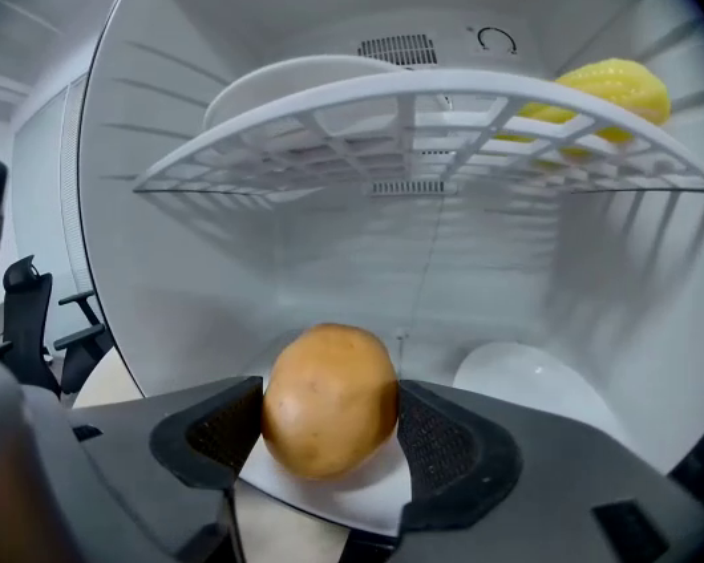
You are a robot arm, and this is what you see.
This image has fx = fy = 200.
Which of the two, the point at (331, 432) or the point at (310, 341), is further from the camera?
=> the point at (310, 341)
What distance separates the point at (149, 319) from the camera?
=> around 10.8 cm
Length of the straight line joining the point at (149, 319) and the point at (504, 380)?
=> around 26.9 cm
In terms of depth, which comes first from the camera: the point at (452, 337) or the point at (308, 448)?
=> the point at (308, 448)
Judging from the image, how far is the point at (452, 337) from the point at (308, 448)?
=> around 17.7 cm
